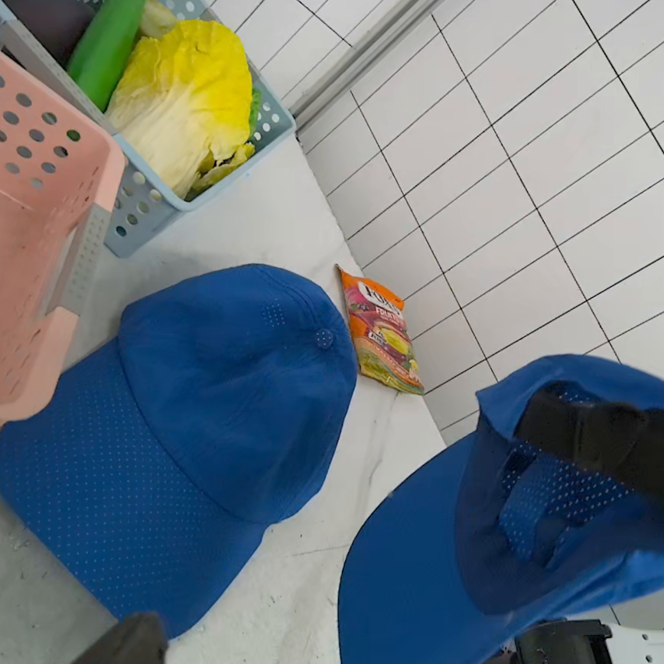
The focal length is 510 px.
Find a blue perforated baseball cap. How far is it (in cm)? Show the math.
Position in the image: (178, 444)
Edge pixels: (61, 562), (330, 300)
Span in the image = √((330 - 61)² + (562 - 300)²) = 376 px
Physical span ≈ 23.7 cm
Distance = focal length · physical span / span in the image = 510 · 23.7 / 376 = 32.1 cm
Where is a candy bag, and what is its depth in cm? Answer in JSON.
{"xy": [377, 310], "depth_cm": 69.7}
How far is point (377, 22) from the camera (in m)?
0.771
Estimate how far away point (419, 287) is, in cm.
80.1
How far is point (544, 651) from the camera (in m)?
0.450
